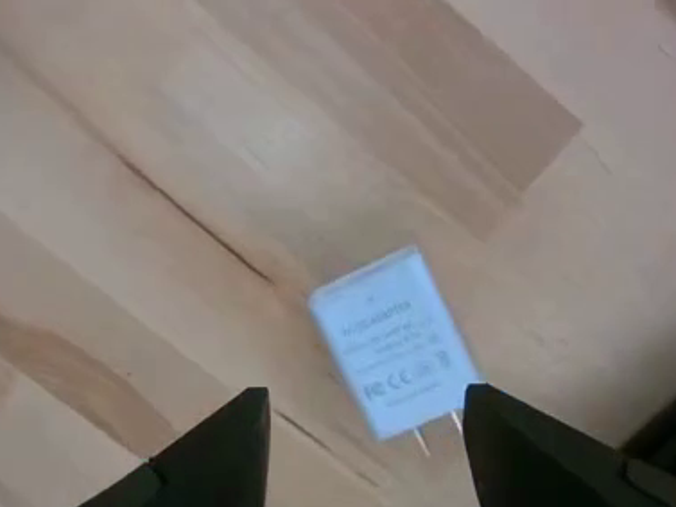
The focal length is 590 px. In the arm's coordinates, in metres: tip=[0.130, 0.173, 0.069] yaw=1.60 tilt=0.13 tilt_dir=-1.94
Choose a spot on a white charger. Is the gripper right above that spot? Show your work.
White charger: pixel (395, 366)
Spot straight below the gripper: (388, 321)
Gap right in the picture ≈ 0.002 m
Gap up in the picture ≈ -0.013 m
Picture right, in the arm's axes = (cos(yaw), sin(yaw)) = (cos(1.60), sin(1.60)) = (-0.029, 1.000)
Picture up, in the arm's axes = (-sin(yaw), cos(yaw)) = (-1.000, -0.029)
Move = gap right × picture right + gap up × picture up = 0.002 × (-0.029, 1.000) + (-0.013) × (-1.000, -0.029) = (0.013, 0.002) m
Target = tip + move = (0.130, 0.173) + (0.013, 0.002) = (0.143, 0.175) m
Distance to move = √(0.013² + 0.002²) = 0.013 m
Lined up (within 0.02 m)? 0.013 < 0.02, so yes
